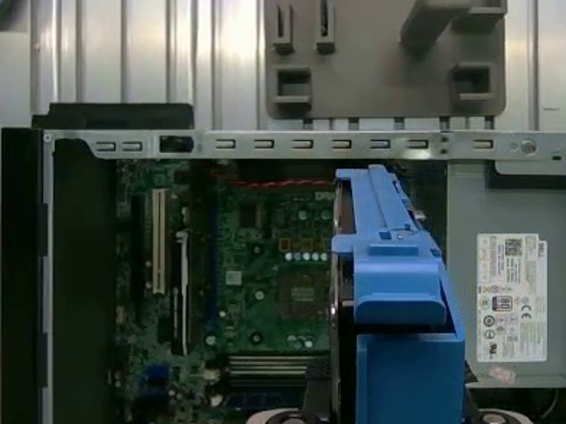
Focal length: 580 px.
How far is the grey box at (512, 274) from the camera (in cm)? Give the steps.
Real size ~ 11.9 cm
Edge pixels: (512, 189), (512, 385)
Size in pixels = 385 - 189 = 196 px
Depth = focal length * real size / size in pixels = 580 * 11.9 / 196 = 35.2 cm
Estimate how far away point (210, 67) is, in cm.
50.2
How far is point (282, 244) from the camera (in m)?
0.479
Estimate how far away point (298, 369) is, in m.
0.478
